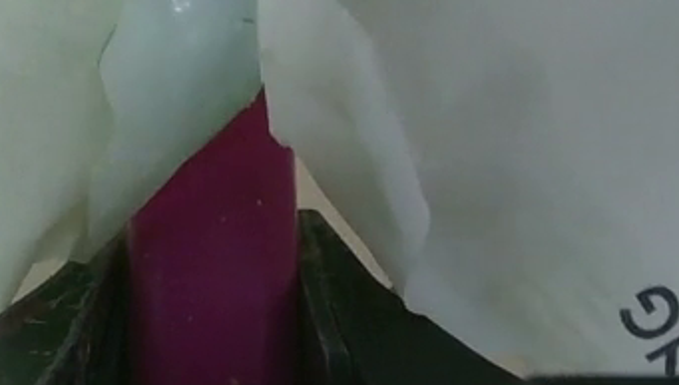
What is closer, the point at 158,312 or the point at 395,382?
the point at 395,382

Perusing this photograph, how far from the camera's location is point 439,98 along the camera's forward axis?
10.8 centimetres

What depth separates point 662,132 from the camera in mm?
111

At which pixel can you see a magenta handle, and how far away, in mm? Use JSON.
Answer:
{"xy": [210, 190], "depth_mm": 110}

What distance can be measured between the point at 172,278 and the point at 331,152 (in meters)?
0.025

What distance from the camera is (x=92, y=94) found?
10.9 centimetres

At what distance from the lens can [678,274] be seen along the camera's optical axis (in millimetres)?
118

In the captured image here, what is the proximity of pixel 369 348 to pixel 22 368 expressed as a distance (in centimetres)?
3.2

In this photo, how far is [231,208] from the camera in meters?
0.110

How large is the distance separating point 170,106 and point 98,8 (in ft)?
0.052

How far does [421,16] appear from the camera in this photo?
10.5cm

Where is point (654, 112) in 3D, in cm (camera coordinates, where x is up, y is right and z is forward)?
(1.0, 3.8, 11.0)

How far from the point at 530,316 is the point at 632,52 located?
36 mm

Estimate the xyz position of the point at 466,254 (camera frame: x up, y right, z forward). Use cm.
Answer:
(-0.8, 1.6, 11.7)

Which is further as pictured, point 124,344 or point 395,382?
point 124,344

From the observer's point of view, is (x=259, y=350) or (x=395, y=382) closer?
(x=395, y=382)

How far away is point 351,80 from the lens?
103 millimetres

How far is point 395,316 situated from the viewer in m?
0.093
